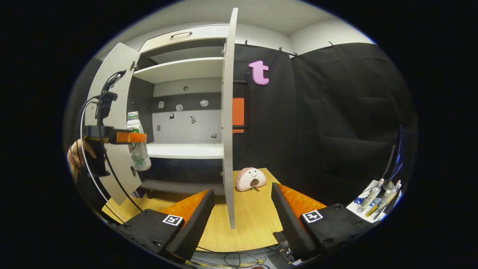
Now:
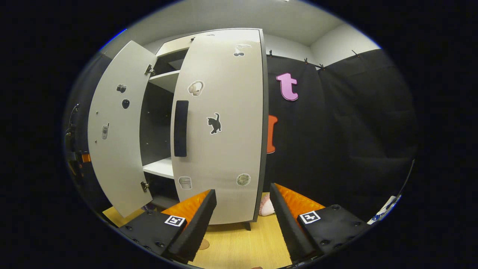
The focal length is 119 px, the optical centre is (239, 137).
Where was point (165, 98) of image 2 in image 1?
[147, 88]
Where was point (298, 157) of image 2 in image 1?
[270, 136]
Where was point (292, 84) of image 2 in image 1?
[264, 70]
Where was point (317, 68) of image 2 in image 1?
[291, 56]
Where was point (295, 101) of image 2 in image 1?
[266, 85]
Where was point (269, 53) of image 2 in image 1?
[245, 43]
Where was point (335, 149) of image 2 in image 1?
[306, 129]
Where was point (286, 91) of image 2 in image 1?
[258, 76]
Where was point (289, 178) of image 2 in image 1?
[263, 156]
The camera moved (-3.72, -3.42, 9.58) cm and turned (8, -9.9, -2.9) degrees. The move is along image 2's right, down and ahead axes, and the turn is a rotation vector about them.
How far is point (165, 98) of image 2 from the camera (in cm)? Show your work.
Same point in image 1: (147, 88)
Lens distortion: too large to triangulate
Estimated depth ≈ 56.3 cm
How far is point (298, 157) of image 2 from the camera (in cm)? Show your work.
Same point in image 1: (270, 136)
Lens distortion: too large to triangulate
Estimated depth ≈ 91.9 cm
